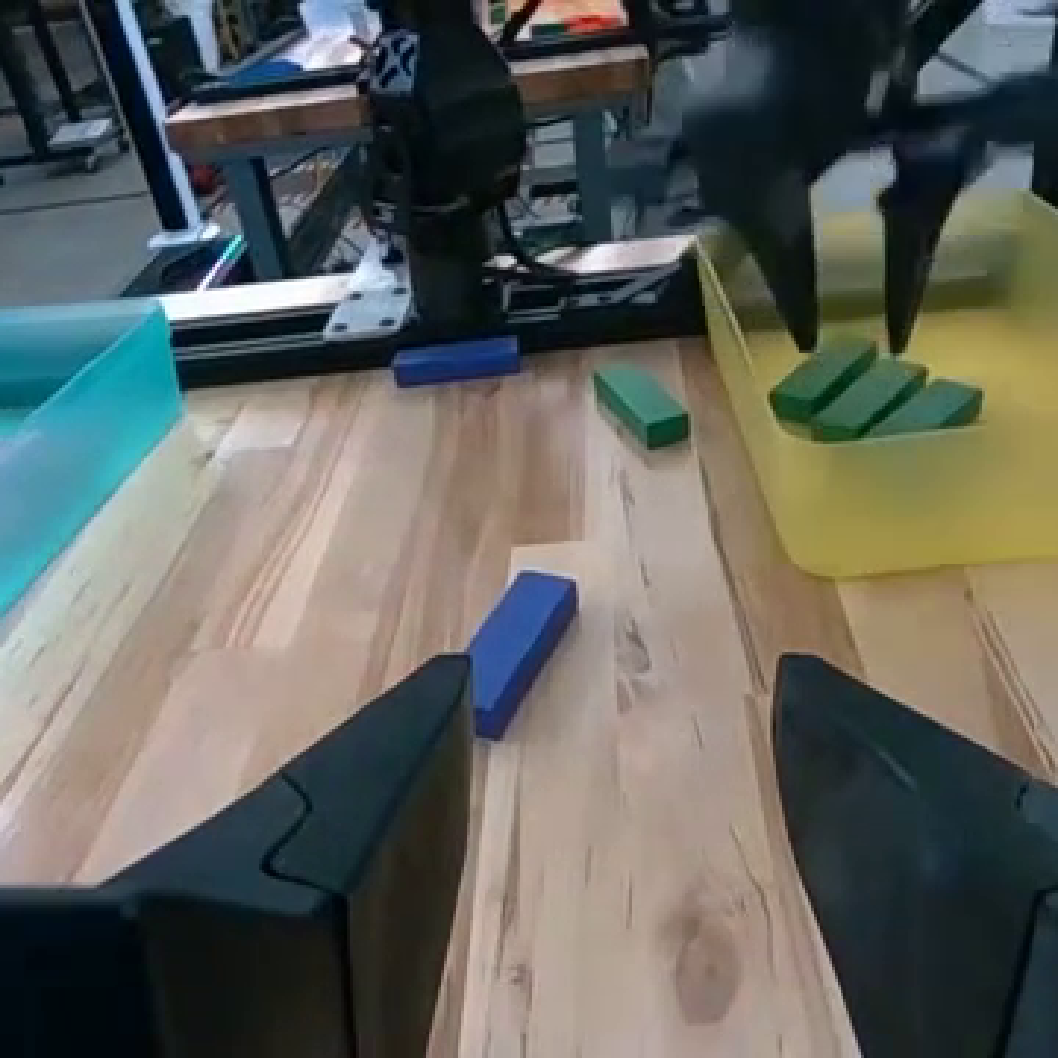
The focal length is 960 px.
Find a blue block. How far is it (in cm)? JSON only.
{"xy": [486, 357], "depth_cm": 56.5}
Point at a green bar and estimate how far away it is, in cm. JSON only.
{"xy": [812, 398], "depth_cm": 46.5}
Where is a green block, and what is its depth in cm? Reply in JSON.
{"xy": [630, 392], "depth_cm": 50.4}
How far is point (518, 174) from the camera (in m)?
0.56
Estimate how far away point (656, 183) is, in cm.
38.8
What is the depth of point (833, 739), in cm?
8.9
